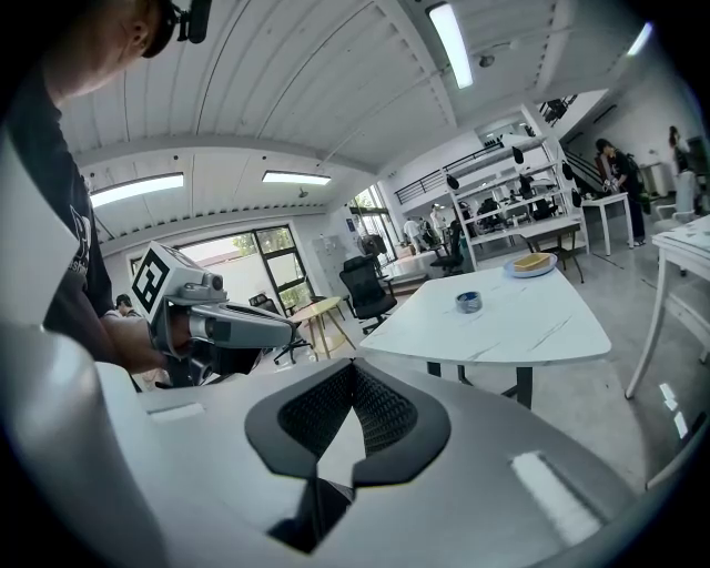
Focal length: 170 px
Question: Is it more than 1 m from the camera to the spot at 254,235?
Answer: Yes

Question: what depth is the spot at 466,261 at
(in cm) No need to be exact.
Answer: 329 cm

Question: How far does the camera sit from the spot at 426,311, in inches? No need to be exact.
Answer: 26 in

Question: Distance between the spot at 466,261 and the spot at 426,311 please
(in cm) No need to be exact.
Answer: 342 cm

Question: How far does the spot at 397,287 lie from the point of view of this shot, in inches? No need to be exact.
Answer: 145 in

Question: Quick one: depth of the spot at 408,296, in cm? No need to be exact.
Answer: 322 cm

